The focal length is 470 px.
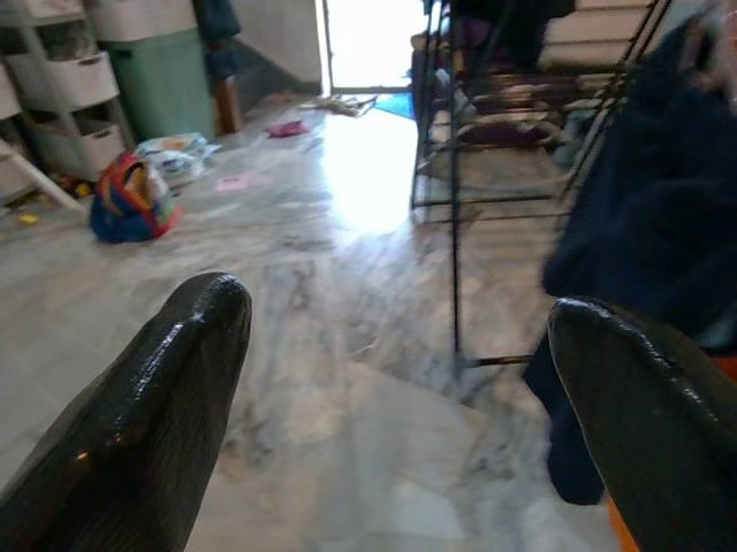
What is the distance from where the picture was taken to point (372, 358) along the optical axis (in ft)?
3.687

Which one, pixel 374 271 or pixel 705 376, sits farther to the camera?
pixel 374 271

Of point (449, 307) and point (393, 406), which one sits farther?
point (449, 307)

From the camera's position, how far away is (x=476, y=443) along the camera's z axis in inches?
36.58

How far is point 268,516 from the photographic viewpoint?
830 millimetres

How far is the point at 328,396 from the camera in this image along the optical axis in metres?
1.032

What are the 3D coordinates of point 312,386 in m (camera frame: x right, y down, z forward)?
(-0.132, 0.250, 1.055)

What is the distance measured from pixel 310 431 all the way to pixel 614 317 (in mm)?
948

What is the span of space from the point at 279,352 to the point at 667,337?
1.123m

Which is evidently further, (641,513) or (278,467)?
(278,467)

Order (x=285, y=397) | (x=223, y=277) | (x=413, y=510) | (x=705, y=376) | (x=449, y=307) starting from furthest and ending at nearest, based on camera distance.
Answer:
1. (x=449, y=307)
2. (x=285, y=397)
3. (x=413, y=510)
4. (x=223, y=277)
5. (x=705, y=376)

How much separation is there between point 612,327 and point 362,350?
108.2cm

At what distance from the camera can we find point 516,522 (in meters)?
0.816

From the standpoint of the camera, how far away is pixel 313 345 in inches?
45.78

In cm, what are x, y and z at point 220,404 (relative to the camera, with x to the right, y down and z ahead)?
(-2.7, 2.3, 8.3)

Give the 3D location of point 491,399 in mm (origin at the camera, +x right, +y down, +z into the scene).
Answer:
(260, 268, 1012)

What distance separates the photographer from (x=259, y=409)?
100.9 centimetres

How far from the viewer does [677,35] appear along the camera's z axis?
434 mm

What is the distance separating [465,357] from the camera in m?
1.126

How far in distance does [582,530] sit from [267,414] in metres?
0.633

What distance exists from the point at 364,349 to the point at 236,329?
1.075 metres

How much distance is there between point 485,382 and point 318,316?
46.4 cm

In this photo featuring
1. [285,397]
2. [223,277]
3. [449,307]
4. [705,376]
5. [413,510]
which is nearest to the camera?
[705,376]
